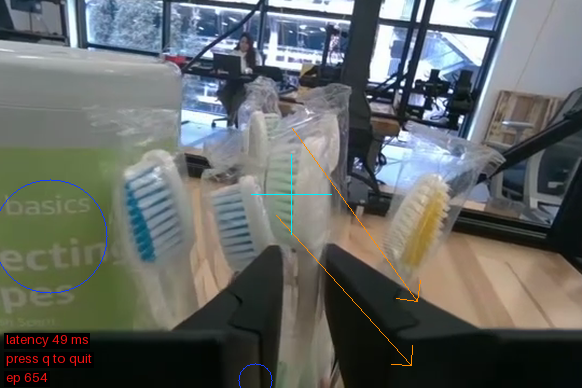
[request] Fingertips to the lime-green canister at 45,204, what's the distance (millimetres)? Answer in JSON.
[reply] {"answer_mm": 96}
